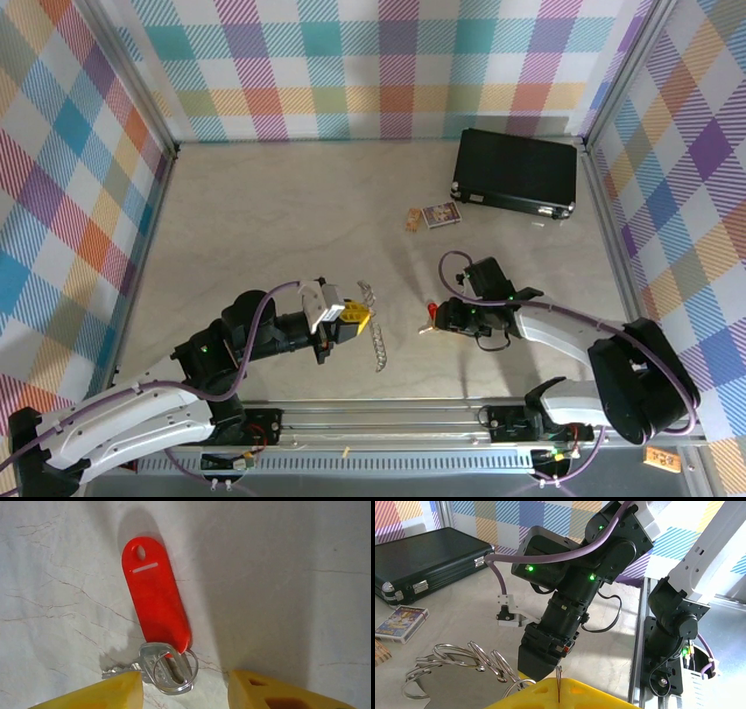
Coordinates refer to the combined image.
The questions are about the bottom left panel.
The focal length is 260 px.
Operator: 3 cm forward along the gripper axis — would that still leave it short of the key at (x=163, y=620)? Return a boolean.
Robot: False
